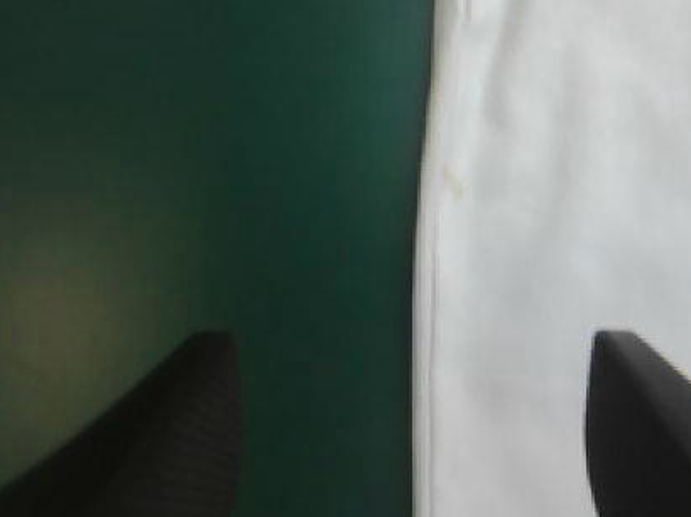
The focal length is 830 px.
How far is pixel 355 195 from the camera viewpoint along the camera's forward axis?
22.3 centimetres

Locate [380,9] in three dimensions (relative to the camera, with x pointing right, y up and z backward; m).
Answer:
(0.009, 0.067, -0.221)

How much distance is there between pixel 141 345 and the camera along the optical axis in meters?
0.23

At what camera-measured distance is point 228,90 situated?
22.5cm

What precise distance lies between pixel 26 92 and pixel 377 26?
9.6 cm

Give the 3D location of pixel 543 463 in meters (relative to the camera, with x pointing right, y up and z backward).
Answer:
(0.052, -0.053, -0.222)

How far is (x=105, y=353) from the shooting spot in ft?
0.75

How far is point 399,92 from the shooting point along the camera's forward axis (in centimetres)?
22.1

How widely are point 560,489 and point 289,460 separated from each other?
0.232 ft

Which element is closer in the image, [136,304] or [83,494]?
[83,494]

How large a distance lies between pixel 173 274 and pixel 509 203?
0.298ft

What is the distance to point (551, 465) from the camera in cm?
22.2

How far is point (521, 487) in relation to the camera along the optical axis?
22.1cm

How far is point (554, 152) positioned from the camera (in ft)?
0.68

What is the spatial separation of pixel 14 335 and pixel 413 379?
0.345 feet

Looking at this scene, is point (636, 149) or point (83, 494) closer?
point (83, 494)

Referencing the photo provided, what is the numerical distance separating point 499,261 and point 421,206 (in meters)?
0.03

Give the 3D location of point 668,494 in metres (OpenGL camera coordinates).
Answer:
(0.034, -0.025, -0.089)

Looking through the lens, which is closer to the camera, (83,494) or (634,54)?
(83,494)

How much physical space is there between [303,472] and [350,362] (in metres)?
0.03

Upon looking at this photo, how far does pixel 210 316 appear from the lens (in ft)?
0.75
